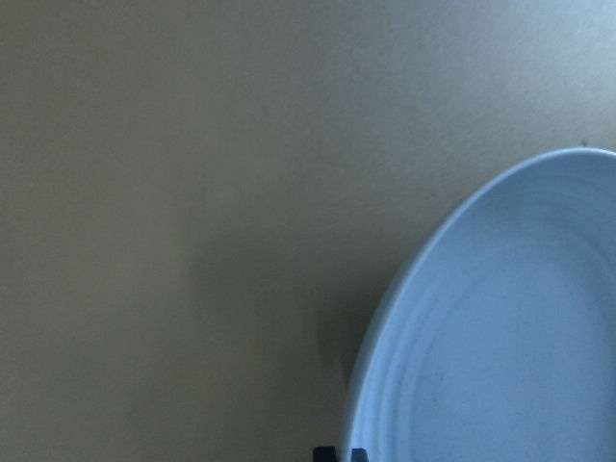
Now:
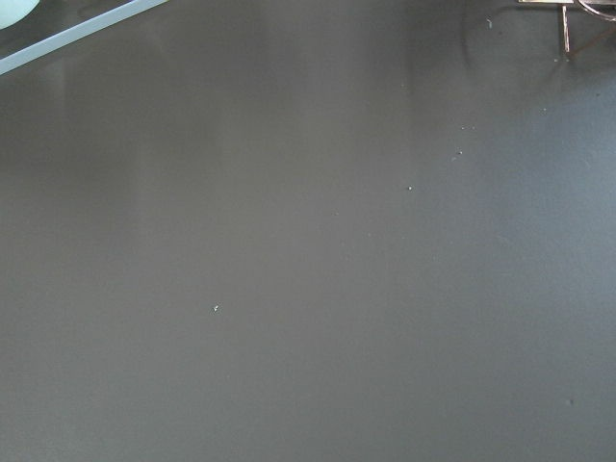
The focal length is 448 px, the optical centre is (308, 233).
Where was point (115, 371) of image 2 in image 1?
out of view
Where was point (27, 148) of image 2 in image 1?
out of view
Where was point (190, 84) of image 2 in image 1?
out of view
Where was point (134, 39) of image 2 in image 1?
out of view
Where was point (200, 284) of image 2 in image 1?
out of view
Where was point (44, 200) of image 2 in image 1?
out of view
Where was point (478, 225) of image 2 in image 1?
out of view
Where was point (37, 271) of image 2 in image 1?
out of view
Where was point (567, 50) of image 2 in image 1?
out of view
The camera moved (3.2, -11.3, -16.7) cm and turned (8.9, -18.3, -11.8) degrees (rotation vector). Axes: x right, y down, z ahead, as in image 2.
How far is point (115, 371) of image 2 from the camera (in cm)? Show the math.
Match in image 1: out of view, so can't triangulate
Depth ≈ 32.6 cm
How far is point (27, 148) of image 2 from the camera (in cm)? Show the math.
Match in image 1: out of view, so can't triangulate
Depth ≈ 32.7 cm
